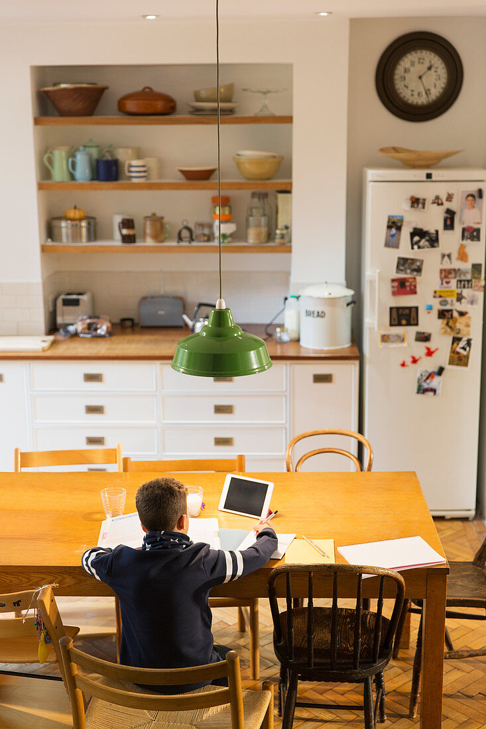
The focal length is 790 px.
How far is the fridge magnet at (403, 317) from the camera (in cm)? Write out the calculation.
Endpoints: (389, 316), (418, 316)
Real span ≈ 16.6 cm
Span in pixels = 418 - 389 = 29 px
Distance = focal length * real span / span in pixels = 790 * 16.6 / 29 = 452.2 cm
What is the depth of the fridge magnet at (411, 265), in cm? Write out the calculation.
Endpoints: (396, 266), (422, 266)
Real span ≈ 15.0 cm
Span in pixels = 422 - 396 = 26 px
Distance = focal length * real span / span in pixels = 790 * 15.0 / 26 = 455.8 cm
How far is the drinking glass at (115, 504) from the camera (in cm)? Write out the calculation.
Endpoints: (113, 487), (113, 517)
Real span ≈ 11.5 cm
Span in pixels = 517 - 487 = 30 px
Distance = focal length * real span / span in pixels = 790 * 11.5 / 30 = 302.8 cm
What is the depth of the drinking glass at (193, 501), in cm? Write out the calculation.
Endpoints: (194, 485), (195, 517)
Real span ≈ 12.0 cm
Span in pixels = sqrt((195 - 194)^2 + (517 - 485)^2) = 32 px
Distance = focal length * real span / span in pixels = 790 * 12.0 / 32 = 296.2 cm
